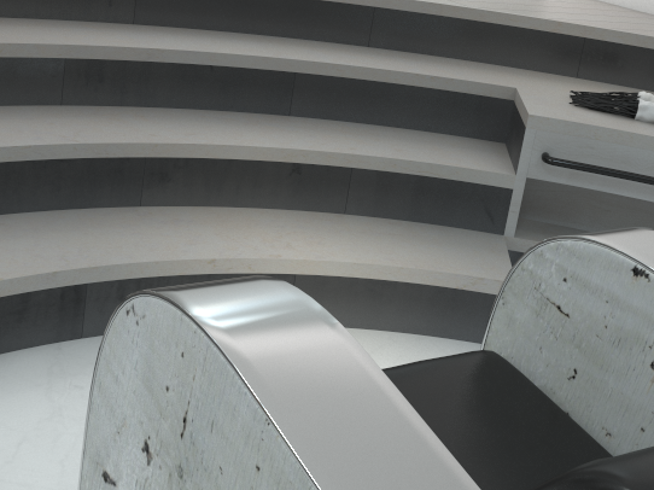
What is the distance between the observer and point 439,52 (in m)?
3.51

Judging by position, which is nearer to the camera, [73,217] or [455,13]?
[73,217]

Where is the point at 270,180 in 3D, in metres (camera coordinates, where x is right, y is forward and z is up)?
(-0.15, 2.86, 0.17)

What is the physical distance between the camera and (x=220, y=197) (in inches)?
112

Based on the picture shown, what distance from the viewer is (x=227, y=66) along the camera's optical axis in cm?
306

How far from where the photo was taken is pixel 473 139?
324 centimetres

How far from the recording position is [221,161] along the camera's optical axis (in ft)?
9.17

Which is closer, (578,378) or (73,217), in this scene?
(578,378)

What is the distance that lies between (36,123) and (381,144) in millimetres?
960

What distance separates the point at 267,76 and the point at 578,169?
0.92 metres

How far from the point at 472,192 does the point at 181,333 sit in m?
1.95

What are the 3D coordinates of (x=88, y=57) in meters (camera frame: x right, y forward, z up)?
(-0.66, 2.88, 0.51)

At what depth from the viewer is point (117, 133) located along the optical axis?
2729 mm

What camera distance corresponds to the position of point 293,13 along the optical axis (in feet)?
11.2

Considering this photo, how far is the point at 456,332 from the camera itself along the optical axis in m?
2.72

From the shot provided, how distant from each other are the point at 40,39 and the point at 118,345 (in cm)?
186

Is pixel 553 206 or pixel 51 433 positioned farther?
pixel 553 206

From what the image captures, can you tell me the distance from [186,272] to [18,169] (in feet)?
1.58

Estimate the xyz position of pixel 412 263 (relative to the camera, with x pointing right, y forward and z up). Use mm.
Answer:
(208, 2678, -44)

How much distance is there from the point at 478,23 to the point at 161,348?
257cm

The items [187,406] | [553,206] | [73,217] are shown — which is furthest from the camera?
[553,206]

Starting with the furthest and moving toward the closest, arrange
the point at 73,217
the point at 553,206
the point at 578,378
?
the point at 553,206, the point at 73,217, the point at 578,378

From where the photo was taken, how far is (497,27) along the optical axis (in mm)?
3473
